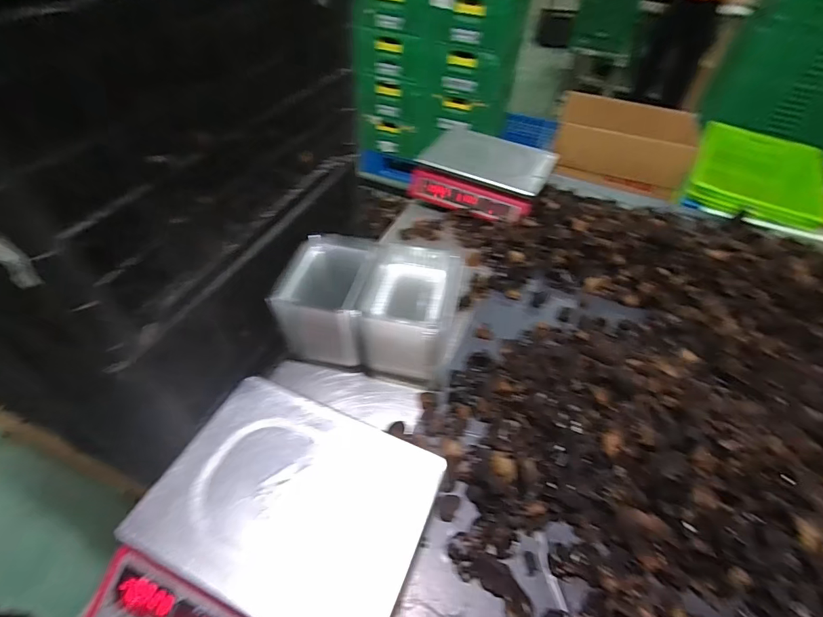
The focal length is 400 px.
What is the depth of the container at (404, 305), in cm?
67.8
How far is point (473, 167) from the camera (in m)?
0.961
